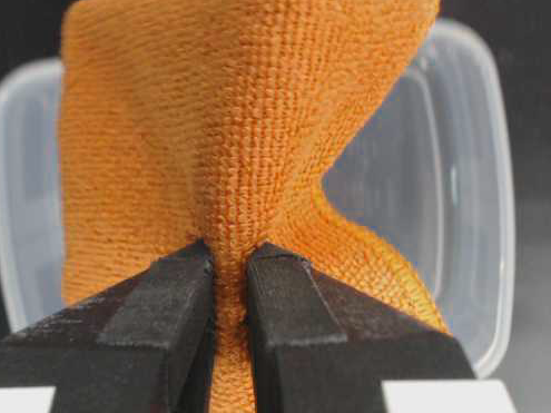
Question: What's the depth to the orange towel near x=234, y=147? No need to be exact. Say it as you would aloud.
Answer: fourteen centimetres

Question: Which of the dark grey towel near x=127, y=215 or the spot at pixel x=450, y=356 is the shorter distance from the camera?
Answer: not in frame

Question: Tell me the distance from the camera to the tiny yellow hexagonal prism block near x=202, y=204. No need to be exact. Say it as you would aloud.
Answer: not in the image

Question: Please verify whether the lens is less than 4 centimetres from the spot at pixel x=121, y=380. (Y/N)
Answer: N

